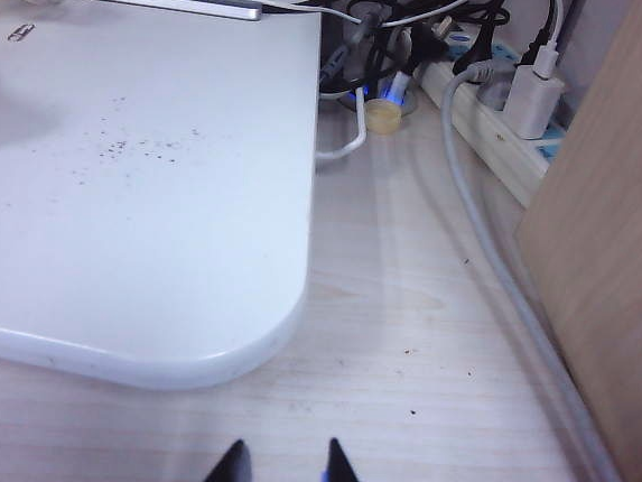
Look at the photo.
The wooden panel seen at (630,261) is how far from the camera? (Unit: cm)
It's about 22.3 centimetres away.
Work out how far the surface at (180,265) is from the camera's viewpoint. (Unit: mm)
Roughly 206 millimetres from the viewpoint.
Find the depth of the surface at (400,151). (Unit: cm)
Somewhere near 40.1 centimetres.
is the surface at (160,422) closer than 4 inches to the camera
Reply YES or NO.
NO
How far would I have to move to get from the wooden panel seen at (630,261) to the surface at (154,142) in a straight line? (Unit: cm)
About 23.5 centimetres, straight-line.
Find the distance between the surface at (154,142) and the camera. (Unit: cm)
Roughly 26.7 centimetres.
